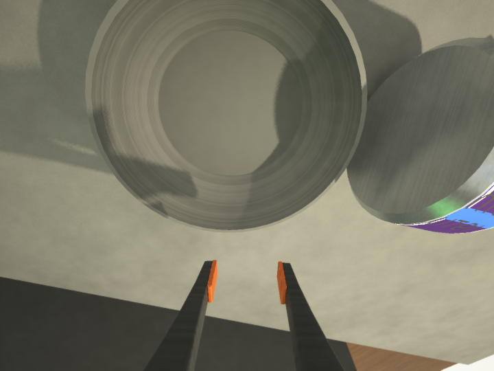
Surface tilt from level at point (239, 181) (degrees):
51
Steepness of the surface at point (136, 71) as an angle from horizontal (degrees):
57
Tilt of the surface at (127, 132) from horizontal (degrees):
60
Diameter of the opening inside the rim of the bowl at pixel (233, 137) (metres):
0.119
